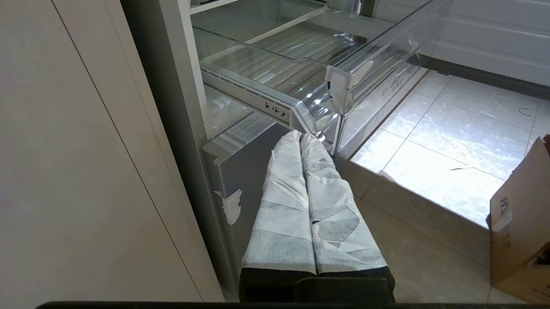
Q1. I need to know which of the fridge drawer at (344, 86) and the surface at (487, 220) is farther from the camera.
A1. It's the surface at (487, 220).

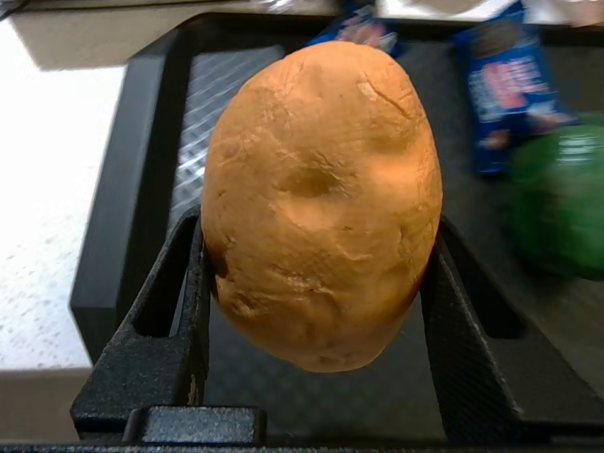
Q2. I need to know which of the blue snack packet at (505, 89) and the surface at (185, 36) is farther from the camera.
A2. It's the surface at (185, 36).

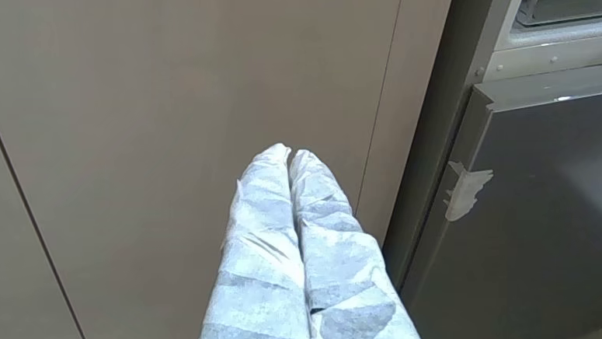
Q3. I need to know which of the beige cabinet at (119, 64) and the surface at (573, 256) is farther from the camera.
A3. It's the surface at (573, 256).

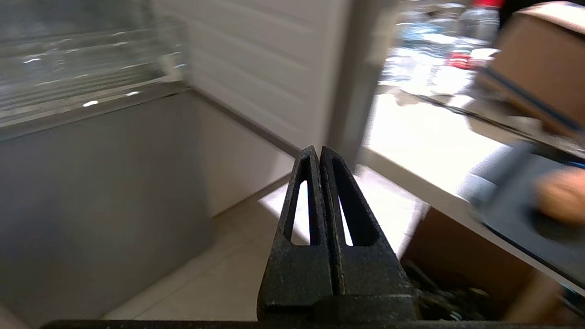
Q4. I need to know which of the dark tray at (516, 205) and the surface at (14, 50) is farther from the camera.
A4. It's the surface at (14, 50).

